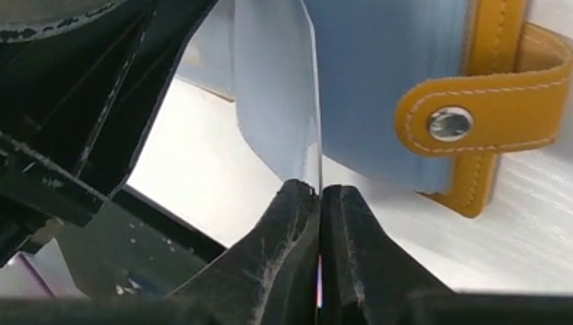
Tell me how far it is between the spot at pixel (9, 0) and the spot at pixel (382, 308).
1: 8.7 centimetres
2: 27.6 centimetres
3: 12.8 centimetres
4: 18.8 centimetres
1
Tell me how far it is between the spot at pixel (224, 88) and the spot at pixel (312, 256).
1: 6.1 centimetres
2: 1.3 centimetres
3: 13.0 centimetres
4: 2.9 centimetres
3
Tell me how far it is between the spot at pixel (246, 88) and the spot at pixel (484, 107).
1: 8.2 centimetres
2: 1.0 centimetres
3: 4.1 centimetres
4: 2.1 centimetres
1
